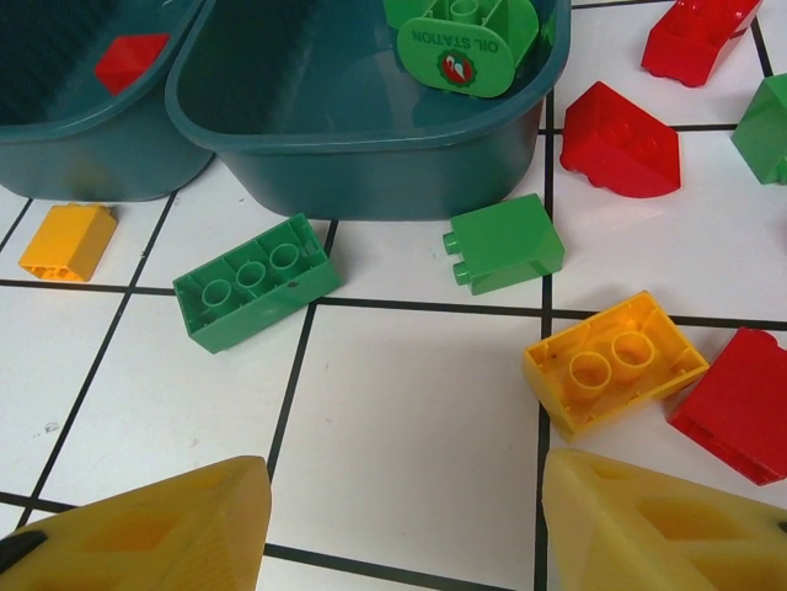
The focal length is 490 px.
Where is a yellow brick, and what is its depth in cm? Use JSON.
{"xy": [615, 362], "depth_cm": 15.7}
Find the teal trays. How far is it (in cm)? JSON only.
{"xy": [357, 136], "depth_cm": 16.9}
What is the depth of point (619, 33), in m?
0.262
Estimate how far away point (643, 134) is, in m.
0.204
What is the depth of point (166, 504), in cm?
7.1
